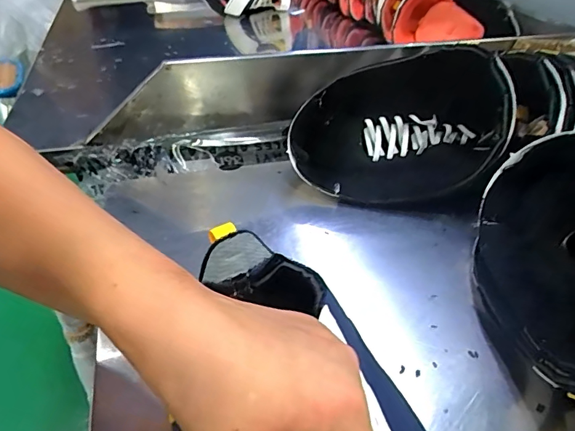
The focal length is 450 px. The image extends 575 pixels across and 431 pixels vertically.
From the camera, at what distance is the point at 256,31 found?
1146mm

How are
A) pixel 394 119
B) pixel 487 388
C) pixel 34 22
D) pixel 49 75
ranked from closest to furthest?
pixel 487 388
pixel 394 119
pixel 49 75
pixel 34 22

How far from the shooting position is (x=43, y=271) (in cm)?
20.5

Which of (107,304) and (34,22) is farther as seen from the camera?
(34,22)

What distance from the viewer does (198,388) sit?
167 mm

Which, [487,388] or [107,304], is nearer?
[107,304]

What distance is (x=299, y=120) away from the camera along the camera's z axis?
1.622 feet

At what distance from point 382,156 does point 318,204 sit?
0.10 m

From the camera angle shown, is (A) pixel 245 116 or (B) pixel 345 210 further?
(A) pixel 245 116

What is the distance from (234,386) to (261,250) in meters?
0.14

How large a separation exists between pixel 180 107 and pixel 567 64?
42.1 cm

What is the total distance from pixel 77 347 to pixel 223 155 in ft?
1.44

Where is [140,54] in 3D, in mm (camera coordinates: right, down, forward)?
(-273, -298, 833)

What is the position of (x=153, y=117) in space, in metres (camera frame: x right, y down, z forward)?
(-0.160, -0.117, 0.537)

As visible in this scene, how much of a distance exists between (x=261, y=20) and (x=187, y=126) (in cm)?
70.5

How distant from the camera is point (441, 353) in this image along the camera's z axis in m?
0.33

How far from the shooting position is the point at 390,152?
51.8 centimetres

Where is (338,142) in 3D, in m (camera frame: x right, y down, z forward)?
(0.058, -0.083, 0.510)

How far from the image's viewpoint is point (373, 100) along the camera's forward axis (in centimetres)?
50.4

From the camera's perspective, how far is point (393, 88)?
19.54 inches

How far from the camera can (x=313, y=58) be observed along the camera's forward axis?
1.753ft

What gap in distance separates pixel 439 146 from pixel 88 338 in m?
0.61

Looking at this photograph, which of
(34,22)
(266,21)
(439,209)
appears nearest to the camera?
(439,209)
